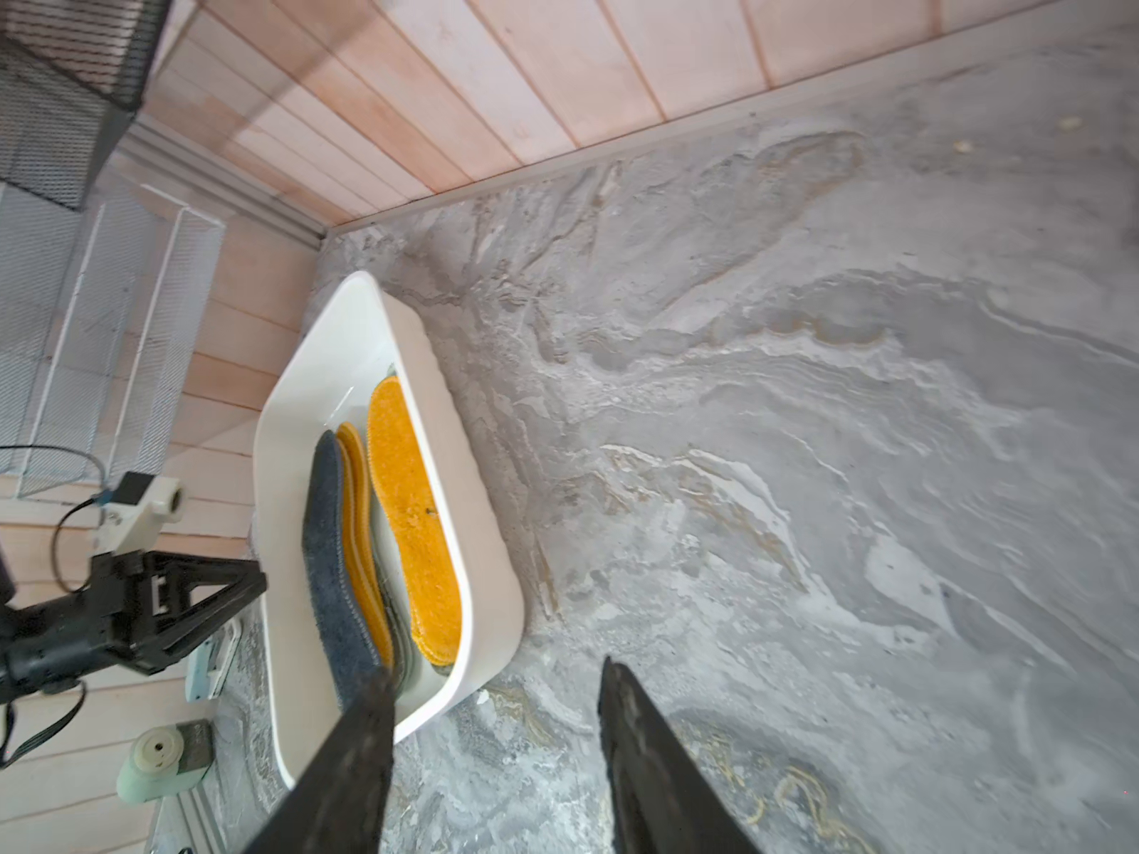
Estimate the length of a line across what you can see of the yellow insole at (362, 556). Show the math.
Physical size ~ 20.9 cm
Edge pixels: (343, 423), (375, 647)
Size in the image = sqrt((375 - 343)**2 + (647 - 423)**2) = 226 px
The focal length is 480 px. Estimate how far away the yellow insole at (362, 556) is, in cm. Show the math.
Distance = focal length * physical size / size in the image = 480 * 20.9 / 226 = 44.4 cm
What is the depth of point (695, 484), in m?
0.263
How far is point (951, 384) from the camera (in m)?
0.199
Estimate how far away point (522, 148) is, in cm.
42.5
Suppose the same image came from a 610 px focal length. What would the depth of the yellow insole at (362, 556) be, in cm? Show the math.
Distance = focal length * physical size / size in the image = 610 * 20.9 / 226 = 56.4 cm
